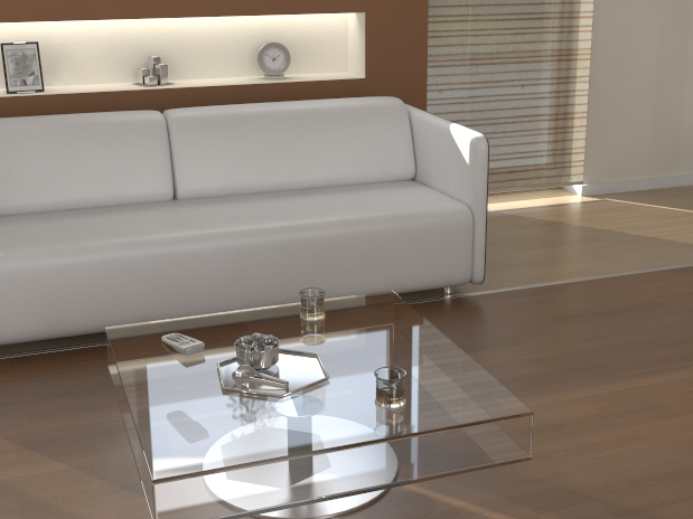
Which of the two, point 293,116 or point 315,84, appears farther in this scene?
point 315,84

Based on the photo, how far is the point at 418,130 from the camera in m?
4.27

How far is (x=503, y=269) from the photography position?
4.31m

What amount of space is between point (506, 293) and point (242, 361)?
1703mm

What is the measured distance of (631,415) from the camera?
3.00 meters

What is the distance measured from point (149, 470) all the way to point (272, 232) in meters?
1.56

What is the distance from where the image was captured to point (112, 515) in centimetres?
252

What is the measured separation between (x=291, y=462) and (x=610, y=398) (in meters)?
1.31

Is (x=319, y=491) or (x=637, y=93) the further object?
(x=637, y=93)

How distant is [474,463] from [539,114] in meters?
3.24

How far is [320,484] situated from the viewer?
2.23m

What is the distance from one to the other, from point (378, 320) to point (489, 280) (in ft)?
4.39

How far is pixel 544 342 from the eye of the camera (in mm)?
3533

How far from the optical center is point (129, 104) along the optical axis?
4454mm

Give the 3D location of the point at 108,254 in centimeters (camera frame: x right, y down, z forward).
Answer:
(-81, -2, 340)

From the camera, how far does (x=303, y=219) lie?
12.0 ft

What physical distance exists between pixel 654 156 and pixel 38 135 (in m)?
3.43

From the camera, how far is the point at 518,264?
4.36m

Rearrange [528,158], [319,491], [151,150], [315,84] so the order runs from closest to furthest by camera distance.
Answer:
[319,491] → [151,150] → [315,84] → [528,158]

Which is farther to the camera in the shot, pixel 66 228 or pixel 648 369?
pixel 66 228

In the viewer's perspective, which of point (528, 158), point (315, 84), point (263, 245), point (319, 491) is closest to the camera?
point (319, 491)

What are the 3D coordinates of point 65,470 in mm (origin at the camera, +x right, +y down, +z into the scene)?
(-759, 569, 2727)

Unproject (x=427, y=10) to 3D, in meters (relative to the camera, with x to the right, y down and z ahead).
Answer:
(0.39, -1.22, 4.79)
